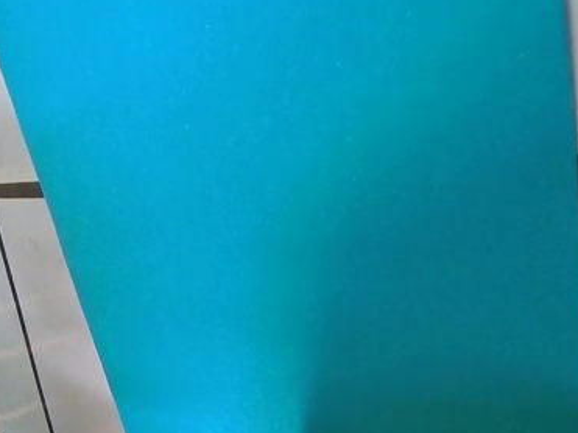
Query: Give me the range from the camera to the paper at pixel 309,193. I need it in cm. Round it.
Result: 8 cm.
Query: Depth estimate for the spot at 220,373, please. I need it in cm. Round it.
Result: 11 cm.
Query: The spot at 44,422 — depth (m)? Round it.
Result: 0.19 m.
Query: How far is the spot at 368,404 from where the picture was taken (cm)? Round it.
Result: 8 cm.
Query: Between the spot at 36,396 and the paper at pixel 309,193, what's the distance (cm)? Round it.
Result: 15 cm.
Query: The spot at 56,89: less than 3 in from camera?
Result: No.
